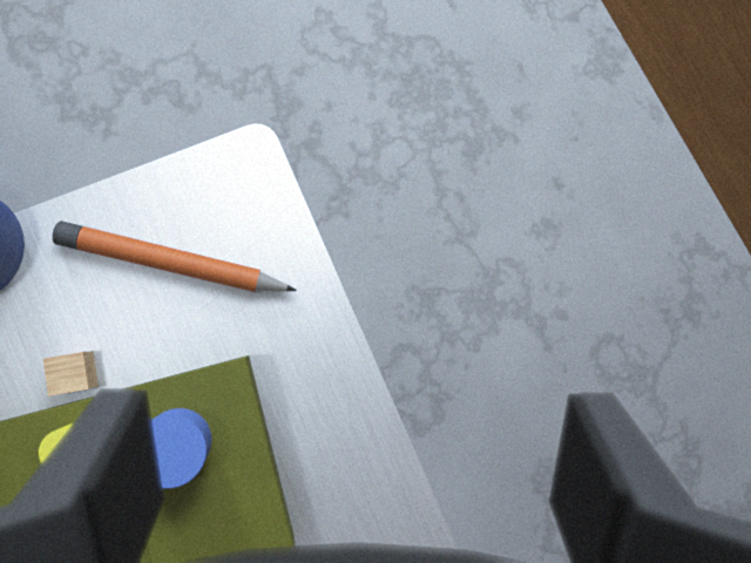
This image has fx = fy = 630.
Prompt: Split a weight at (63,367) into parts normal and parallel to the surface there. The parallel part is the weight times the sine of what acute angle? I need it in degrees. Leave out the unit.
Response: 0

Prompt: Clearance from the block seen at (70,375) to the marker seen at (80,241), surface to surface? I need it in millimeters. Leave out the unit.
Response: 53

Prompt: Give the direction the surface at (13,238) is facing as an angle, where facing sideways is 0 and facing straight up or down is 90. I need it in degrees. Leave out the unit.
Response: 1

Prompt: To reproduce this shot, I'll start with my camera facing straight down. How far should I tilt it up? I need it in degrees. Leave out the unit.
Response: 10

